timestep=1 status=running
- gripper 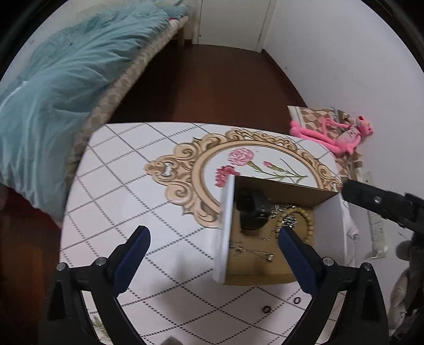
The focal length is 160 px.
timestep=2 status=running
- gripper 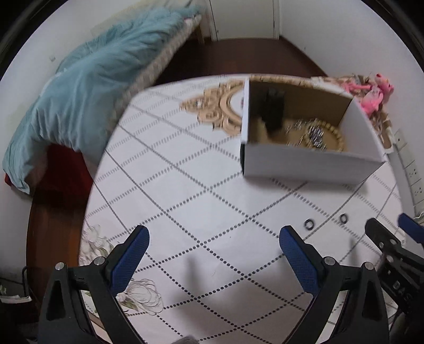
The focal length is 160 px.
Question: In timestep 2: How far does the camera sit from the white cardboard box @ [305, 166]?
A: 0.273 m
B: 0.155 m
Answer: B: 0.155 m

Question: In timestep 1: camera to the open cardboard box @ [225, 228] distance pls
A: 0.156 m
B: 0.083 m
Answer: A: 0.156 m

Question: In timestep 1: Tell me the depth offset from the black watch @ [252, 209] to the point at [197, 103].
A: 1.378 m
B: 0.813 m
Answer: B: 0.813 m

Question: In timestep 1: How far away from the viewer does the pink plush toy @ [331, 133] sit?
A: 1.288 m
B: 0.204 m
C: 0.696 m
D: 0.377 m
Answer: C: 0.696 m

